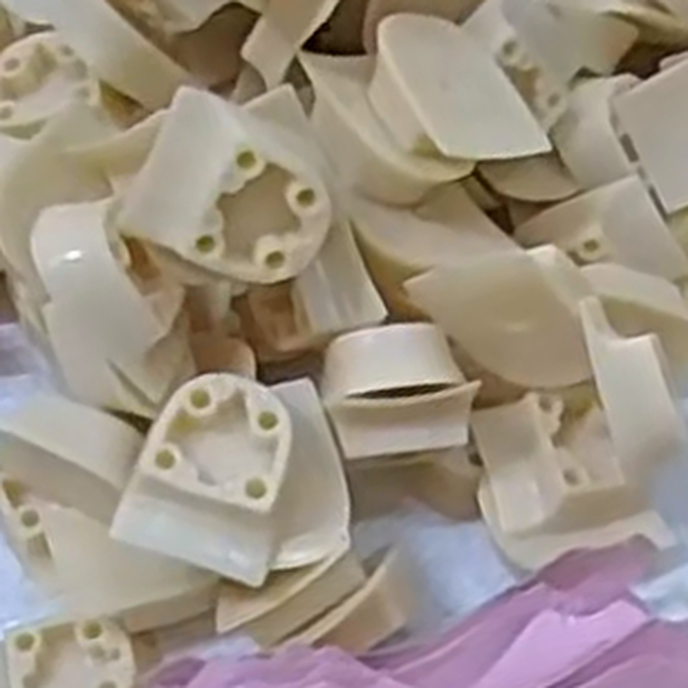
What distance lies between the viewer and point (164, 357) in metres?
0.33

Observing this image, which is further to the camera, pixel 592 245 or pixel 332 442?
pixel 592 245

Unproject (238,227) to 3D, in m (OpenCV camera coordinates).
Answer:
(-0.024, -0.026, 0.320)

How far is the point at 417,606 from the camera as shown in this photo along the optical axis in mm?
361

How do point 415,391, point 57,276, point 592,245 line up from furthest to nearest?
point 592,245, point 415,391, point 57,276

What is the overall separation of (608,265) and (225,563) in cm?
13.1

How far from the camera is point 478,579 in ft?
1.20

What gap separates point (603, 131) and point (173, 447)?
0.15 meters

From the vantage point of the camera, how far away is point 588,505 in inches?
13.67

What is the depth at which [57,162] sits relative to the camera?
0.34 metres

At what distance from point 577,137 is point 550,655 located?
0.14 m

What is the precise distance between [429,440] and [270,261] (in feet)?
0.20

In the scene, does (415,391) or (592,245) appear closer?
(415,391)

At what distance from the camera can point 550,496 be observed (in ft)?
1.14

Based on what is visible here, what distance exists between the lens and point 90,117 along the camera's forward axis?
1.151ft

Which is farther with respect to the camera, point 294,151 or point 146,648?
point 146,648

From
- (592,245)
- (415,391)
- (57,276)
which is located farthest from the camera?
(592,245)

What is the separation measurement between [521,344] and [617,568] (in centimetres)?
5.8

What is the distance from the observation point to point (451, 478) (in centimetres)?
36.6

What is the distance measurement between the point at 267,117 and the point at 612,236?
4.24 inches

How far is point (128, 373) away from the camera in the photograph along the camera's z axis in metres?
0.32

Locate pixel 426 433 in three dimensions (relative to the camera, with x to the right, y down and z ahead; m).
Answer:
(0.020, 0.022, 0.340)

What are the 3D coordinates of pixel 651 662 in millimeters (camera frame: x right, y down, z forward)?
(69, 71, 315)
